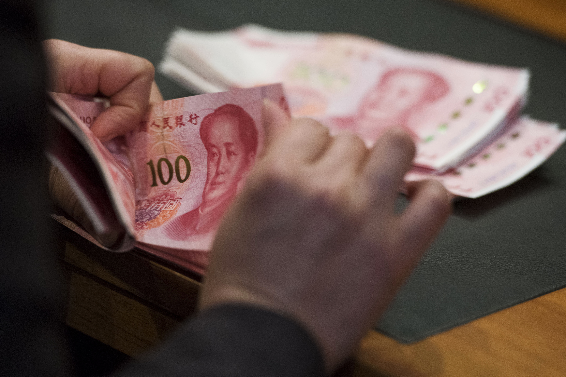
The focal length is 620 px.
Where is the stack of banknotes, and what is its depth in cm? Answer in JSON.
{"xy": [160, 169], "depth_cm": 28.9}
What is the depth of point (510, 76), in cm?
41.6
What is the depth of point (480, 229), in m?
0.307
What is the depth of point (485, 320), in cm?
25.2
